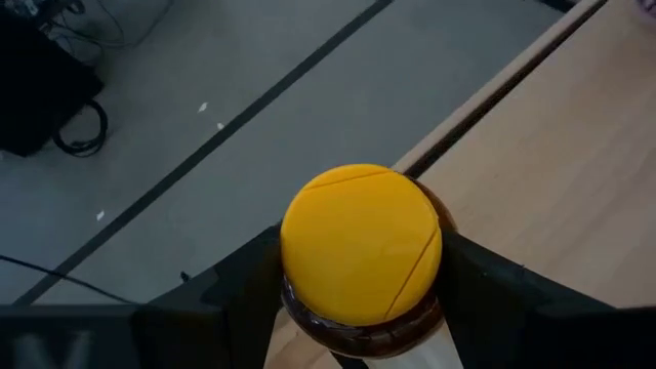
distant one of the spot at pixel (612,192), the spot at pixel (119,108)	The spot at pixel (119,108)
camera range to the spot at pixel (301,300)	0.09 m
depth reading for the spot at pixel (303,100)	1.62 m
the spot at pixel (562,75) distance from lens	0.24 m
